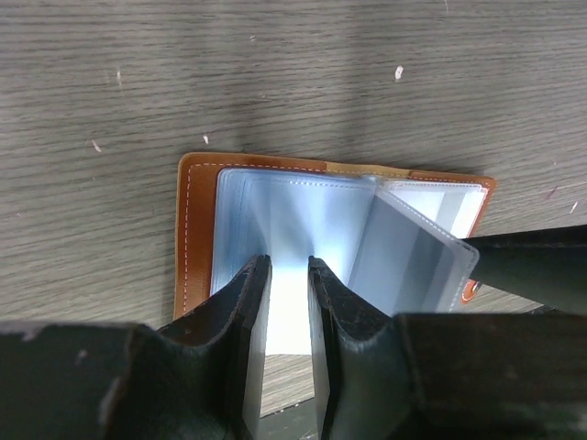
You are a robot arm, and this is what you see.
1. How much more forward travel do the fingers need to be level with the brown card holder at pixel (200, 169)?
1.4 cm
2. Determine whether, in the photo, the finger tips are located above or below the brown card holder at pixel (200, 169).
below
